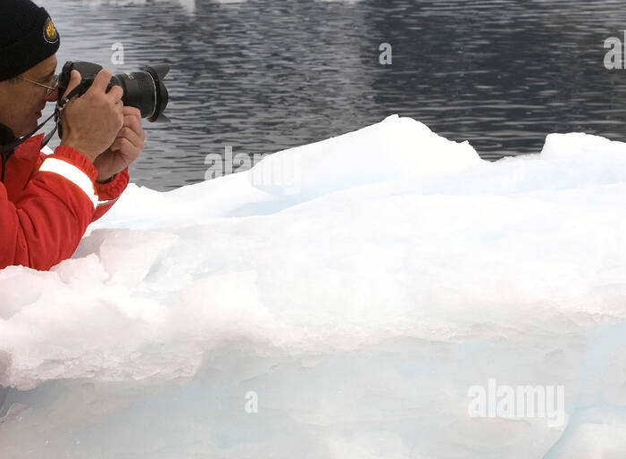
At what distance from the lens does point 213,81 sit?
7061mm

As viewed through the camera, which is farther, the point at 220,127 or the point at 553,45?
the point at 553,45

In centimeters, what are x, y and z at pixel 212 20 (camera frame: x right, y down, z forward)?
(-64, -131, 844)

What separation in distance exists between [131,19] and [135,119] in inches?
252

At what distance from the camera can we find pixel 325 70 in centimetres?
729

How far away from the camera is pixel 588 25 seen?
8122 millimetres

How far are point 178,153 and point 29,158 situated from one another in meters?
3.67

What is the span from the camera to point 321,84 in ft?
23.0

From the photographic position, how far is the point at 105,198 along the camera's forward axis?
2.31m

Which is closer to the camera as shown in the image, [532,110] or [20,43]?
[20,43]

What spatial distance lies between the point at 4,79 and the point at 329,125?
431 centimetres

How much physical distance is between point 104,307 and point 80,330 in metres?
0.05

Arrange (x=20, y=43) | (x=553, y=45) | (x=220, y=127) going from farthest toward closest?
(x=553, y=45) > (x=220, y=127) > (x=20, y=43)

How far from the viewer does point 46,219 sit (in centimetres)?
202

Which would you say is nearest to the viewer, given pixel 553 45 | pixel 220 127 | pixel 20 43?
pixel 20 43

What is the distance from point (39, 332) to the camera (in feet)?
6.57

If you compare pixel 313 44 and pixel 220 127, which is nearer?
pixel 220 127

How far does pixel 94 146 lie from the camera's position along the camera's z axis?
210 centimetres

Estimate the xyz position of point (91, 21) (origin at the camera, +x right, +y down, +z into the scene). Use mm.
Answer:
(-1374, -1289, 8283)

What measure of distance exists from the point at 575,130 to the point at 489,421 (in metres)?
4.40

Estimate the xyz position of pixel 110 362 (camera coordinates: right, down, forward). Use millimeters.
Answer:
(-306, 200, 2024)

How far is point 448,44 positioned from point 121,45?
6.20ft

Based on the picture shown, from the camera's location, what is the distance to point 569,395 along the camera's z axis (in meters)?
2.13
